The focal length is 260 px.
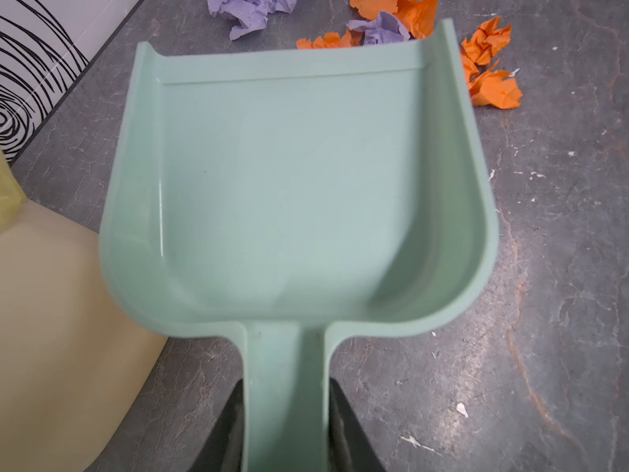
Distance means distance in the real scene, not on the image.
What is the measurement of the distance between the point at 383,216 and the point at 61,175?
0.399 meters

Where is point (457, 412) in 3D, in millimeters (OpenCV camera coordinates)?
(115, 134, 226)

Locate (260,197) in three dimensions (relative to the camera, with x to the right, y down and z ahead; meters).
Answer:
(-0.026, -0.017, 0.122)

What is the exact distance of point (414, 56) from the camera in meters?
0.134

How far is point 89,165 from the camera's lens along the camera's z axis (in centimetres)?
30.5

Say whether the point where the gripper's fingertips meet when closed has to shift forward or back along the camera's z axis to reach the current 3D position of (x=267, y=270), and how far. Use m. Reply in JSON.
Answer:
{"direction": "forward", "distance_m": 0.024}

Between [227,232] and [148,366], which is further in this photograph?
[148,366]

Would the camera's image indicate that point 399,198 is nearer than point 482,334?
Yes

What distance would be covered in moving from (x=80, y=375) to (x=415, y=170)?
0.216 meters

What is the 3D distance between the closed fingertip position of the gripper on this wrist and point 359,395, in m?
0.164

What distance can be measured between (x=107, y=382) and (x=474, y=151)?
25.1 centimetres

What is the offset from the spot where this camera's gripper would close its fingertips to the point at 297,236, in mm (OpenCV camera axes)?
(2, -52, 27)

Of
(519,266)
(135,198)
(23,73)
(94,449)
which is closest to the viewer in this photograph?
(135,198)

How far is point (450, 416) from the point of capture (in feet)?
0.739

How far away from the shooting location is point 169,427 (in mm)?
223

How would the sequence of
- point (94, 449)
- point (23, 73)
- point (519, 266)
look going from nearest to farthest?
point (94, 449), point (519, 266), point (23, 73)

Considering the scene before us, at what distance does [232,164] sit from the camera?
0.125 metres

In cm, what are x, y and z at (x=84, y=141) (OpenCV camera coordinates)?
(-30.1, -11.6, 31.6)

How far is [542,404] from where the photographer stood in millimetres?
227

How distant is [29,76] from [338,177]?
0.489 m

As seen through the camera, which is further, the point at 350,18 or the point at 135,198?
the point at 350,18

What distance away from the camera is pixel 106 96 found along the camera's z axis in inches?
13.20

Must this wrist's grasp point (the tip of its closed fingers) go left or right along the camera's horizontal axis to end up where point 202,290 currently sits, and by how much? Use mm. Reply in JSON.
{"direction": "left", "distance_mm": 41}

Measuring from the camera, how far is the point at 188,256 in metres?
0.117

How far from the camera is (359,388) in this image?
9.12 inches

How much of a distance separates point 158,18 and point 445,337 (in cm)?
53.3

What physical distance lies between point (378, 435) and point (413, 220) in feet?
0.618
